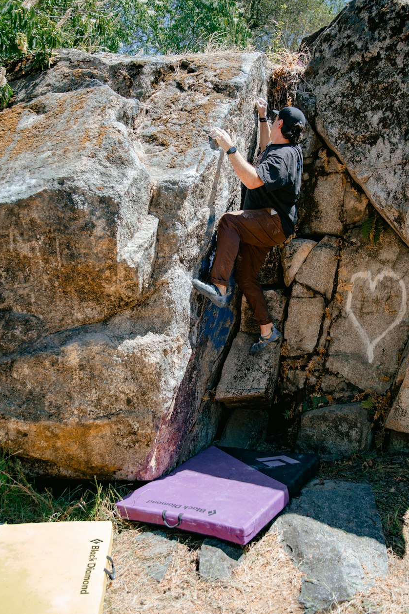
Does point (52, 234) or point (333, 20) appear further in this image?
point (333, 20)

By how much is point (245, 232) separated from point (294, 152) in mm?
765

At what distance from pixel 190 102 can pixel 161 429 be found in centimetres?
276

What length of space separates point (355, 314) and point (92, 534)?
293 centimetres

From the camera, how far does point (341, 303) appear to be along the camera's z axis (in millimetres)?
4810

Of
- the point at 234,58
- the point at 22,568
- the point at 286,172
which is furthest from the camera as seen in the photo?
the point at 234,58

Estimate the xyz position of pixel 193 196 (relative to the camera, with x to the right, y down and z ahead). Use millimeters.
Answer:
(-84, -854, 3955)

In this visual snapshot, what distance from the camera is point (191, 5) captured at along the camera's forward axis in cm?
975

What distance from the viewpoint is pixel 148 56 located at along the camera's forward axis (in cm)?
493

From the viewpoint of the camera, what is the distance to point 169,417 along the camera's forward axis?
386 centimetres

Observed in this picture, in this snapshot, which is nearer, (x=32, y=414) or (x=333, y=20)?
(x=32, y=414)

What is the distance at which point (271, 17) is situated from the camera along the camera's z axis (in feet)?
41.1

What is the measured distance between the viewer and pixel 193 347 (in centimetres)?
414

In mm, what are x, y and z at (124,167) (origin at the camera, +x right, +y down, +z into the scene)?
(-560, -977, 3601)

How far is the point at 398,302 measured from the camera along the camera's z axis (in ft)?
15.2

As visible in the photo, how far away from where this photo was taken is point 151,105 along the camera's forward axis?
4.54m

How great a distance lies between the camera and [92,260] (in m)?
3.49

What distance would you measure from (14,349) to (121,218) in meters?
1.17

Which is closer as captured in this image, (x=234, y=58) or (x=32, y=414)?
(x=32, y=414)

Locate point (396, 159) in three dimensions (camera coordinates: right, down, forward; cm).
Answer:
(166, -127, 441)

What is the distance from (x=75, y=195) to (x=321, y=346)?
2.70 metres

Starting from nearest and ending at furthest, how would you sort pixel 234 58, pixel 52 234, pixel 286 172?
pixel 52 234 < pixel 286 172 < pixel 234 58

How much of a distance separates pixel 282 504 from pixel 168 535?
790 millimetres
